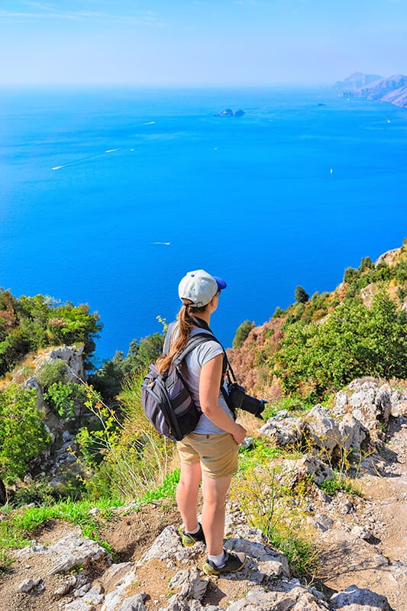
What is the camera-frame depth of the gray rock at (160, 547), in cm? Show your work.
Edges: (140, 559), (188, 558)
Real span parallel to the image plane ≈ 31.2 cm
Span in pixels = √((188 − 140)² + (559 − 558)²) = 48 px
Focal length ≈ 440 px
Depth = focal length × real span ÷ span in pixels = 440 × 31.2 ÷ 48 = 286.0 cm
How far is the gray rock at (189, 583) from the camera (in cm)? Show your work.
Edges: (169, 584), (208, 584)
Real span parallel to the image plane ≈ 22.2 cm
Span in pixels = 208 − 169 = 39 px
Depth = focal length × real span ÷ span in pixels = 440 × 22.2 ÷ 39 = 250.5 cm
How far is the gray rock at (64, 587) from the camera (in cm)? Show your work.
Edges: (54, 597), (76, 578)
Real span parallel to the image plane ≈ 19.1 cm
Span in pixels = √((76 − 54)² + (597 − 578)²) = 29 px
Depth = focal length × real span ÷ span in pixels = 440 × 19.1 ÷ 29 = 289.8 cm
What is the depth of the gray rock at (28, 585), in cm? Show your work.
Edges: (18, 591), (40, 578)
Real span parallel to the image plane ≈ 16.4 cm
Span in pixels = √((40 − 18)² + (591 − 578)²) = 26 px
Depth = focal length × real span ÷ span in pixels = 440 × 16.4 ÷ 26 = 277.5 cm
